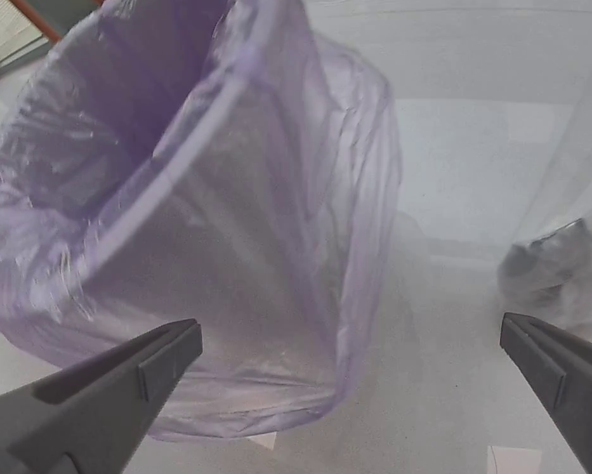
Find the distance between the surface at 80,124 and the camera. about 0.214 metres
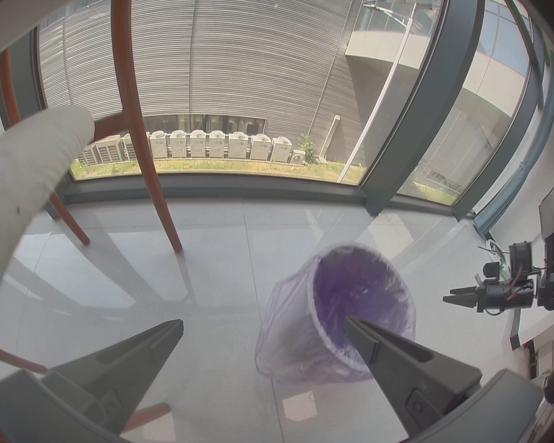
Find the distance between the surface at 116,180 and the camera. about 0.518 metres
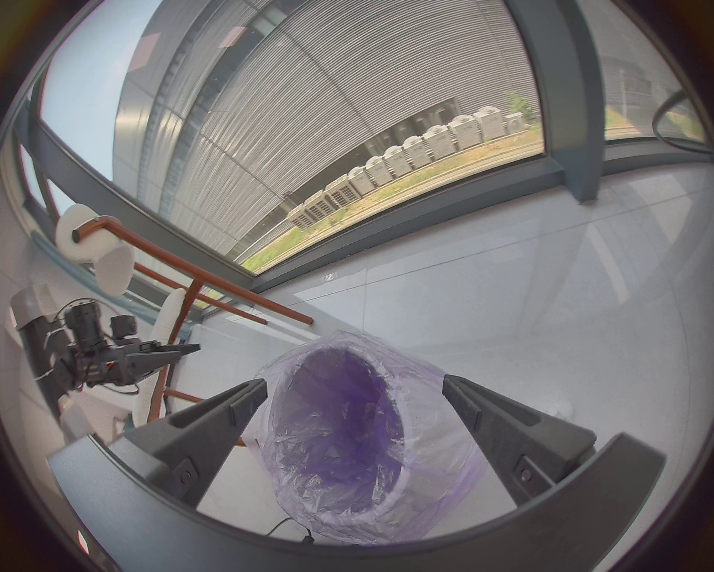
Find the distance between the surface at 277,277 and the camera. about 0.893 metres
